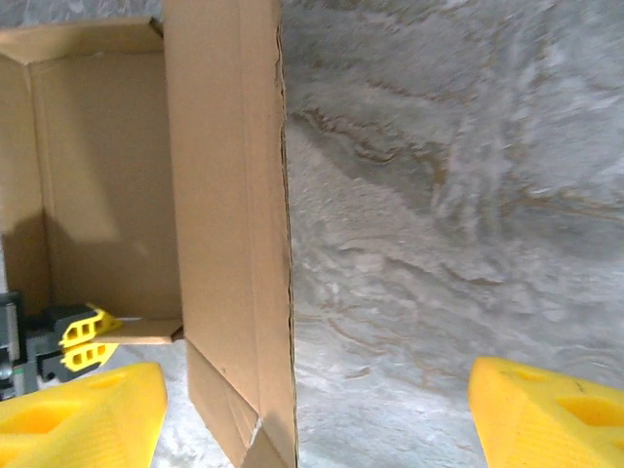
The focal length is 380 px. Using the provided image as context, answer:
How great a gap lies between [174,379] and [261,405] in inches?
10.48

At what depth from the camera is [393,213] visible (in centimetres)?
28.2

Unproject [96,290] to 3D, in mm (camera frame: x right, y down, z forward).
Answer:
(-229, 59, 399)

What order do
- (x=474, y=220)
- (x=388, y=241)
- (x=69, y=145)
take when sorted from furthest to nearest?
(x=69, y=145)
(x=388, y=241)
(x=474, y=220)

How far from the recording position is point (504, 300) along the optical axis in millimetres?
252

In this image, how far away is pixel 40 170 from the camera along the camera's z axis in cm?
38.8

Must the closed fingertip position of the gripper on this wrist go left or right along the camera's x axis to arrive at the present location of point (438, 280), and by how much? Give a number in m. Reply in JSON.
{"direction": "right", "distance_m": 0.088}

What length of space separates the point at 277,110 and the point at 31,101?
0.360 m

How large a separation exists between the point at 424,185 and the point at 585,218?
0.098 meters

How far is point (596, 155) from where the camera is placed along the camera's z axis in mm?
221

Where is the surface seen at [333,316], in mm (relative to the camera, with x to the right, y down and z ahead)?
(17, 68, 314)

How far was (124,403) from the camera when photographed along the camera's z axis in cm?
7.6

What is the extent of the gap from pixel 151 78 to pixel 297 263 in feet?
0.754

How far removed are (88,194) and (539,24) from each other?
16.09 inches

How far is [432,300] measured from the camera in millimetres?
275

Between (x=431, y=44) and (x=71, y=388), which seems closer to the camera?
(x=71, y=388)

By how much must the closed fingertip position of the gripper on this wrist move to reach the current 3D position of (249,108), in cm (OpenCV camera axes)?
(-3.1, -9.4, 8.5)

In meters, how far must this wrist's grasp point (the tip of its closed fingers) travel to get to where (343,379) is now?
0.240

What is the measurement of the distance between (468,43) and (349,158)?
0.110 meters

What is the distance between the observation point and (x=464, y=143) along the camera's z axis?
0.835 ft

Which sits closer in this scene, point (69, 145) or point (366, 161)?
point (366, 161)

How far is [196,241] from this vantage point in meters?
0.278

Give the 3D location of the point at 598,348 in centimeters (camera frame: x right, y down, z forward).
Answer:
(17.3, 6.9, 22.9)

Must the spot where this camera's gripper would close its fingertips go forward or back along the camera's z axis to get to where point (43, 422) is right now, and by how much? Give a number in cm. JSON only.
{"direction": "back", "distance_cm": 2.1}

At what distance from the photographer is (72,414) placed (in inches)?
2.69

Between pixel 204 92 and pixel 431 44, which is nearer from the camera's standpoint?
pixel 204 92

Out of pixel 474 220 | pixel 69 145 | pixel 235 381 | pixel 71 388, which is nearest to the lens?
pixel 71 388
